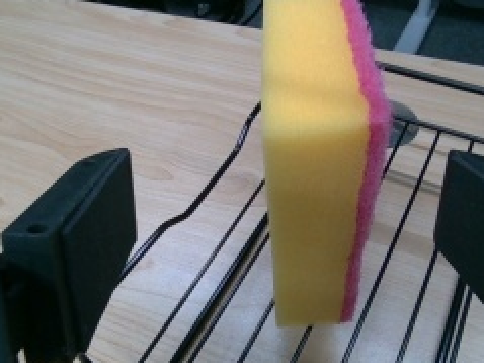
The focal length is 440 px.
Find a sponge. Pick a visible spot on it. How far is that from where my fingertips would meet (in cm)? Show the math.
Where the fingertips would meet: pixel (285, 187), depth ≈ 11.2 cm
Sponge: pixel (327, 106), depth ≈ 10.3 cm
Forward = object depth − fingertip depth = 10.3 − 11.2 = -0.9 cm
Right of the fingertips ≈ 0.9 cm
Down from the fingertips ≈ -1.9 cm
Total distance = √(forward² + right² + down²) = √((-0.9)² + 0.9² + (-1.9)²) = 2.3 cm
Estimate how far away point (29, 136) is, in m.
0.325
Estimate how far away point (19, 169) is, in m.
0.304
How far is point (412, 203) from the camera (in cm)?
25.3
